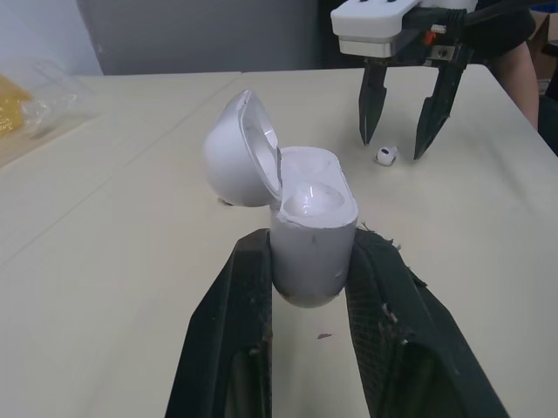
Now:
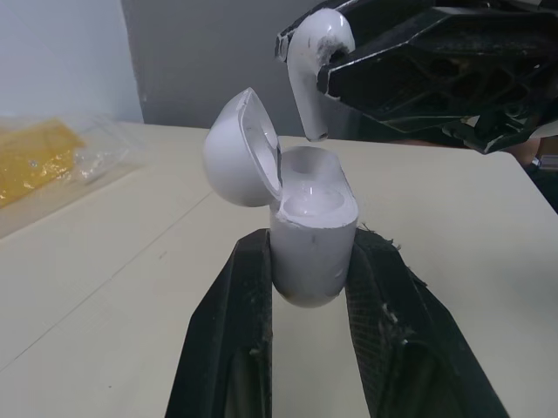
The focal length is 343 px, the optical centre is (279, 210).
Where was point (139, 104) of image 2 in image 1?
[94, 54]
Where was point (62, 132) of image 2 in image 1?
[2, 83]
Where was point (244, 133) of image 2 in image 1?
on the gripper
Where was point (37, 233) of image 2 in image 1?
out of view
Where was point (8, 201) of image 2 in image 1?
out of view
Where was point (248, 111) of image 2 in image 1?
on the gripper
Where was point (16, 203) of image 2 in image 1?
out of view
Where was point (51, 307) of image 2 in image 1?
out of view
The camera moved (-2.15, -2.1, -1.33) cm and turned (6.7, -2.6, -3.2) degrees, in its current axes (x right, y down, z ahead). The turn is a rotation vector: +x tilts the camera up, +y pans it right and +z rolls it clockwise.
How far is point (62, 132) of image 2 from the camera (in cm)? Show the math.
In image 1: (2, 83)
Lens distortion: small
Corrected for the turn = (2, 83) rotated by (-6.7, 2.6, 3.2) degrees = (42, 117)
Parallax in x = 42 − 62 = -20 px
Pixels from centre = 42 − 279 = -237 px
Depth = (focal length × move right − pixels from centre × move ahead) / parallax = (343 × (-2.15) − (-237) × (-1.33)) / (-20) = (-737.45 − 315.21) / (-20) = -1052.66 / (-20) = 52.6 cm
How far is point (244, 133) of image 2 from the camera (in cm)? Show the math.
In image 1: it moves with the camera, so can't triangulate
Depth by eye ≈ 6.9 cm
